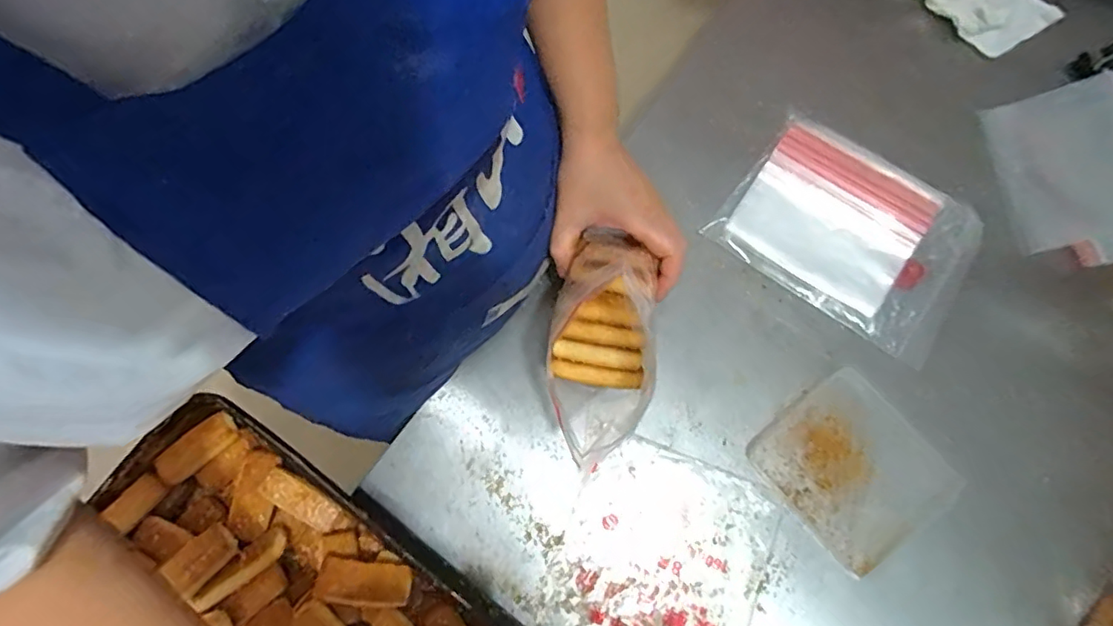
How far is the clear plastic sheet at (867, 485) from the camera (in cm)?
51.3
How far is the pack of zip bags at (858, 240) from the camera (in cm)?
55.9
